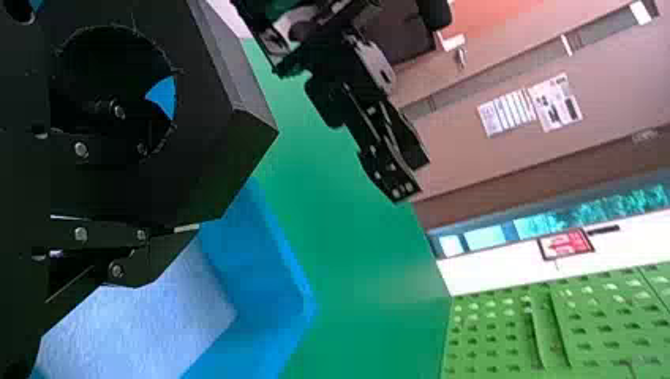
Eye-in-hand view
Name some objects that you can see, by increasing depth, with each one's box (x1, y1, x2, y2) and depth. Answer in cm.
- green perforated crate: [442, 264, 670, 379]; 77.0 cm
- red sign: [539, 229, 594, 261]; 128.9 cm

